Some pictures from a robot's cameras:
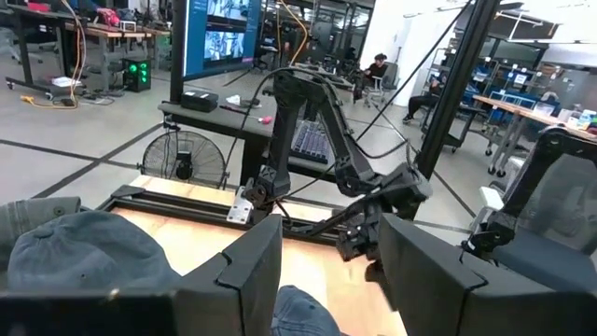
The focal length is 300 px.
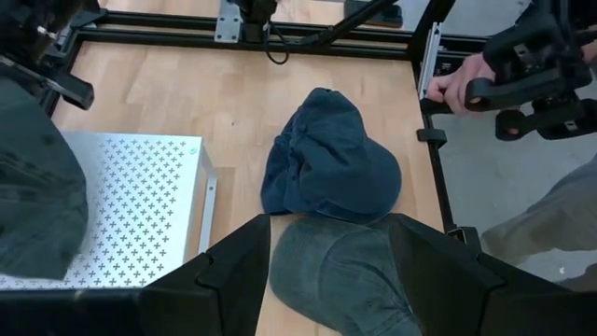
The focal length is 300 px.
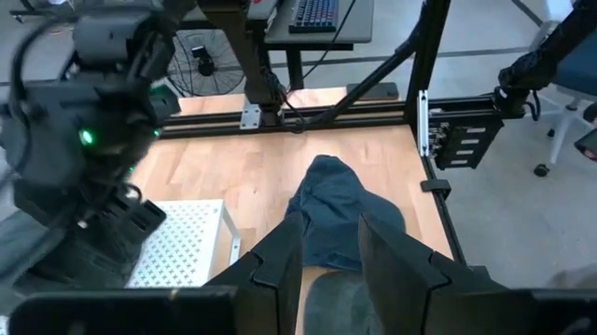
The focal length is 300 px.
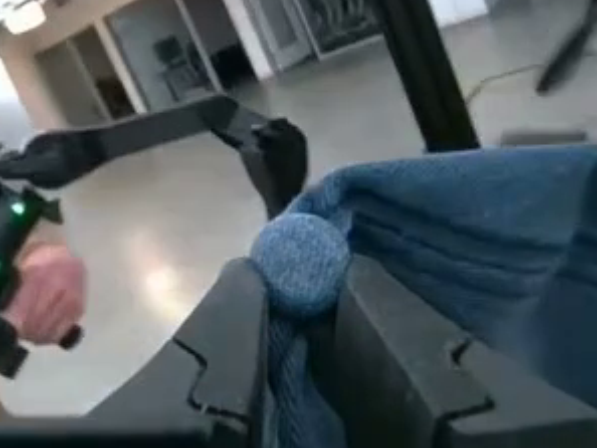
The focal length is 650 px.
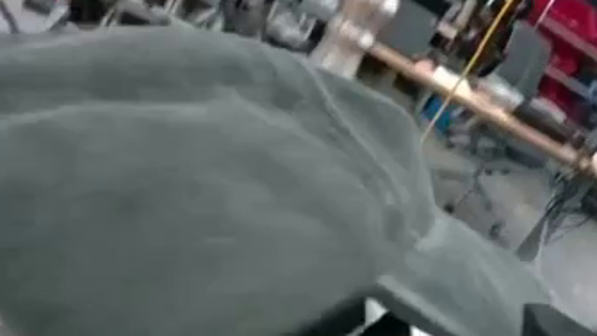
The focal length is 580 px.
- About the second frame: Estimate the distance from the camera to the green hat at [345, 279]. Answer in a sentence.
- I'd say 0.4 m.
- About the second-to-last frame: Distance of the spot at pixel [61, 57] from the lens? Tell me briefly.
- Looks like 5.6 m.
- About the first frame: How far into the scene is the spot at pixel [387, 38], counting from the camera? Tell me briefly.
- Looks like 5.4 m.
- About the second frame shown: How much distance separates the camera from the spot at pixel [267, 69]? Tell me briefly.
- 0.7 m from the camera.
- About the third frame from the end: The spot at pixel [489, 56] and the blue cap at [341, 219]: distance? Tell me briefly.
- Around 2.6 m.
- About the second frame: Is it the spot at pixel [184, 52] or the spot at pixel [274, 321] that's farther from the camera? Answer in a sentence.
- The spot at pixel [184, 52] is further away.
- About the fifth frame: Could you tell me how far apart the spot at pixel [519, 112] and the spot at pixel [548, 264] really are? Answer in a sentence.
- The distance is about 1.1 m.
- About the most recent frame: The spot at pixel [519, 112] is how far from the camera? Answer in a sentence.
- The camera is 2.5 m from the spot at pixel [519, 112].
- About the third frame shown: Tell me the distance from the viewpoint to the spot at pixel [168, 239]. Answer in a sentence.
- The spot at pixel [168, 239] sits about 0.5 m away.
